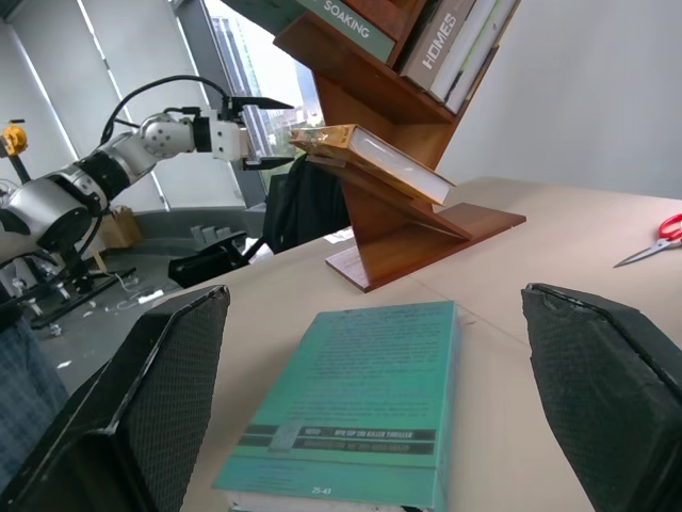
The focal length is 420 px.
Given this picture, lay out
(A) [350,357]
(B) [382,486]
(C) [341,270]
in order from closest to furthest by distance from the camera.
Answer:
1. (B) [382,486]
2. (A) [350,357]
3. (C) [341,270]

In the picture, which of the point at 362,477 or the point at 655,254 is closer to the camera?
the point at 362,477

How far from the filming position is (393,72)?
1.746 ft

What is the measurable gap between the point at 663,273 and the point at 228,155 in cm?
50.9

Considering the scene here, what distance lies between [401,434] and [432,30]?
1.566ft

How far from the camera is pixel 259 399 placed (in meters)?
0.432

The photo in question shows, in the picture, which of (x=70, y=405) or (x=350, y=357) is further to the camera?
(x=350, y=357)

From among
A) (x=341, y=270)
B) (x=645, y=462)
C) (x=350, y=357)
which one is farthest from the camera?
(x=341, y=270)

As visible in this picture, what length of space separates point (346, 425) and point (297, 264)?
463 millimetres

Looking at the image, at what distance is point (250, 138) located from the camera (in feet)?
1.847

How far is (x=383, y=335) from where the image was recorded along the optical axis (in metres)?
0.417

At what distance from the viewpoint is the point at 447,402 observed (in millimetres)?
318

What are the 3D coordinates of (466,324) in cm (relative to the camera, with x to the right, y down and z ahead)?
(13.8, 7.4, 44.1)

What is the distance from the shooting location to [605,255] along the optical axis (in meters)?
0.487

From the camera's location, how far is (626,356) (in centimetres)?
6.6

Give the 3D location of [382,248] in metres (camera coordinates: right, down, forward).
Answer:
(0.077, -0.011, 0.695)

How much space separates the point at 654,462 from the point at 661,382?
0.011 meters

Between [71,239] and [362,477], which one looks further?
[71,239]

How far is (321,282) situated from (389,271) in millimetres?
116

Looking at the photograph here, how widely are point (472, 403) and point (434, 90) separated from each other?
39.8cm

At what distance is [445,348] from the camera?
0.374 metres

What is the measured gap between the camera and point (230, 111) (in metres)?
0.547

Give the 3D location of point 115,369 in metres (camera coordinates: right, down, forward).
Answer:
(-0.034, 0.018, 0.065)
